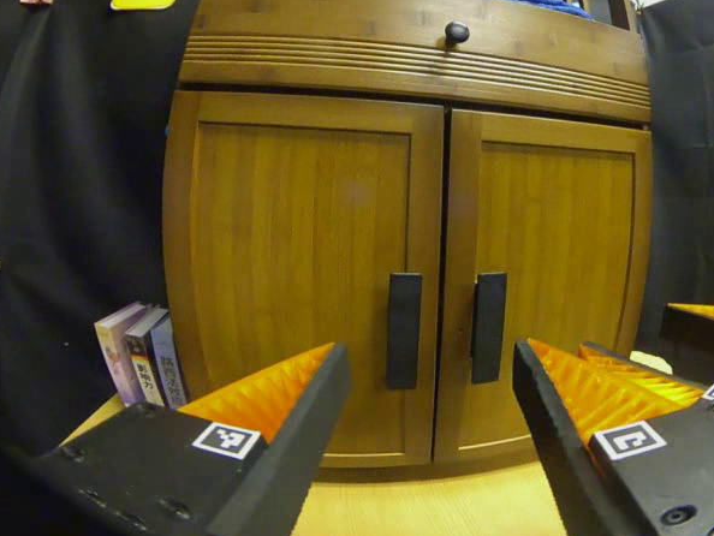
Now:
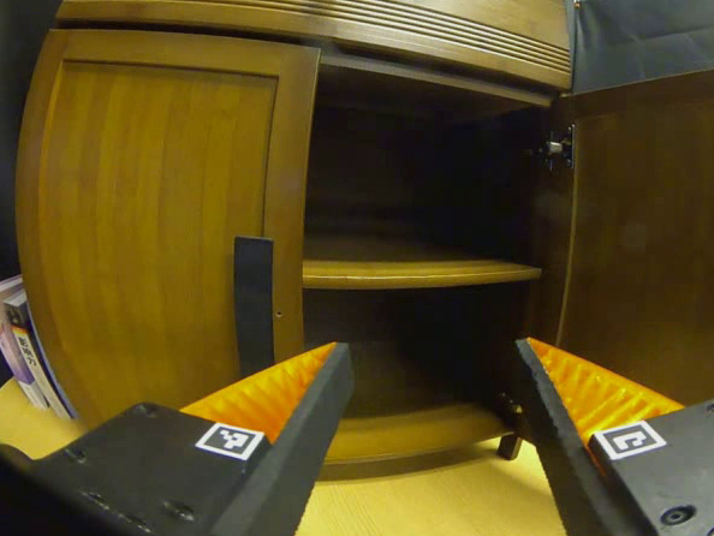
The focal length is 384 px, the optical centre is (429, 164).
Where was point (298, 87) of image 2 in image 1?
[429, 142]
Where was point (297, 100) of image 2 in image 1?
[429, 154]
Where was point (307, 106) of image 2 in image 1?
[437, 158]
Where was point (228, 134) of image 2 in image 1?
[373, 186]
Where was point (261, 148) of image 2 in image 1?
[403, 197]
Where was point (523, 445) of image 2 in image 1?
hidden
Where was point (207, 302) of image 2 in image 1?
[357, 327]
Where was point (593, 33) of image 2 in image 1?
[657, 41]
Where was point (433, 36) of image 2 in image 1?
[537, 87]
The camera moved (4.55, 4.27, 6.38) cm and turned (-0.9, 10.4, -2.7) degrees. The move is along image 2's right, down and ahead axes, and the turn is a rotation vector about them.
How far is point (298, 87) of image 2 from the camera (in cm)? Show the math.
Same point in image 1: (429, 142)
Lens distortion: too large to triangulate
Depth ≈ 30.8 cm
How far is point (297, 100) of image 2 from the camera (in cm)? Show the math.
Same point in image 1: (429, 154)
Lens distortion: too large to triangulate
Depth ≈ 30.7 cm
